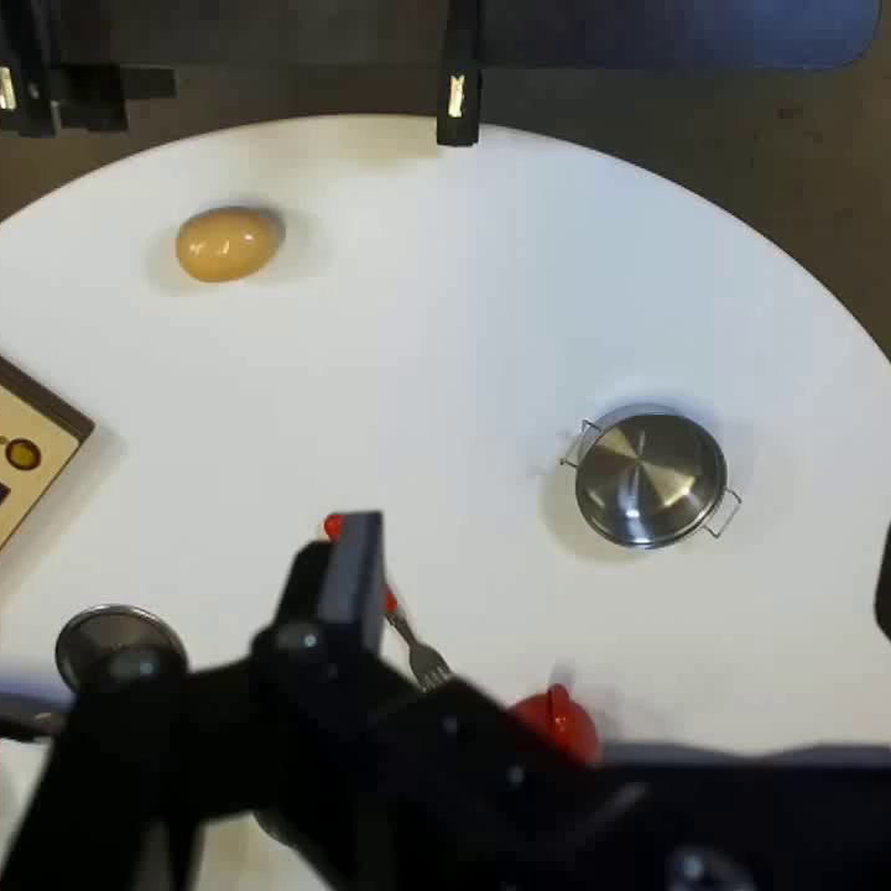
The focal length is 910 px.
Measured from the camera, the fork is 27.2 inches away.
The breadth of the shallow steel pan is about 3.9 inches.
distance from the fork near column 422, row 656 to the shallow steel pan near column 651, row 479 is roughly 8.8 inches
